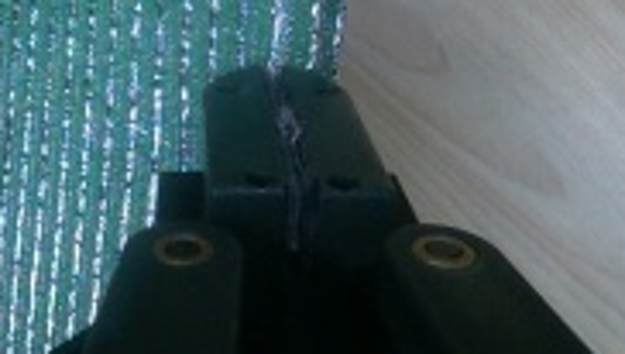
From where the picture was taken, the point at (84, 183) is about 14 cm away.
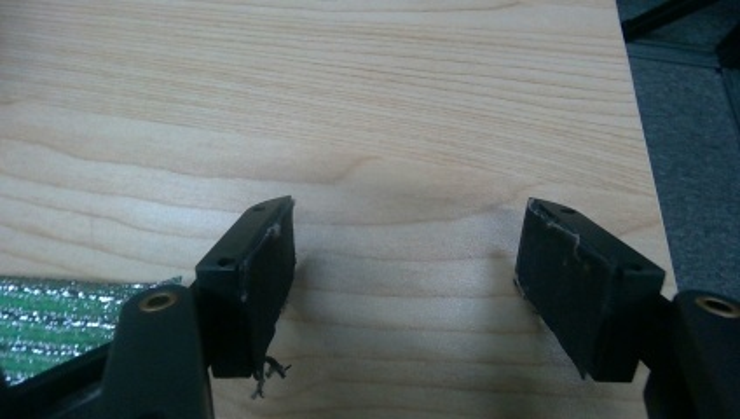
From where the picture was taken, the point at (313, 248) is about 11 cm away.
